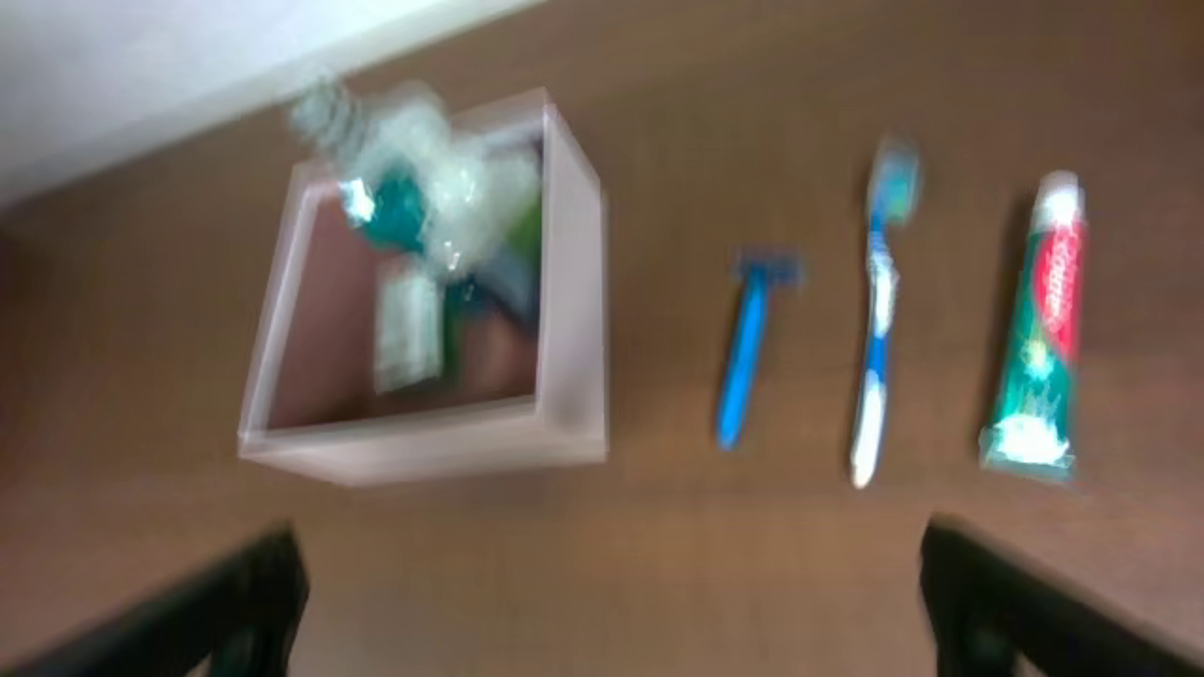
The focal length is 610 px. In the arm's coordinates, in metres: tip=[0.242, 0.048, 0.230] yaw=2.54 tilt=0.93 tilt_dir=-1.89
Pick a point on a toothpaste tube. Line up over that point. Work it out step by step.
Toothpaste tube: at (1026, 435)
Where the gripper would land: (772, 609)
Error right in the picture ≈ 0.125 m
Error up in the picture ≈ 0.072 m
Picture right, in the arm's axes = (cos(yaw), sin(yaw)) = (cos(2.54), sin(2.54)) = (-0.824, 0.566)
Picture up, in the arm's axes = (-sin(yaw), cos(yaw)) = (-0.566, -0.824)
Move = error right * picture right + error up * picture up = 0.125 * (-0.824, 0.566) + 0.072 * (-0.566, -0.824) = (-0.144, 0.011) m
Goal = tip + move = (0.242, 0.048) + (-0.144, 0.011) = (0.098, 0.059) m
Distance to move = sqrt((-0.144)^2 + 0.011^2) = 0.144 m
Lined up before the move (within 0.02 m)? 0.144 >= 0.02, so no
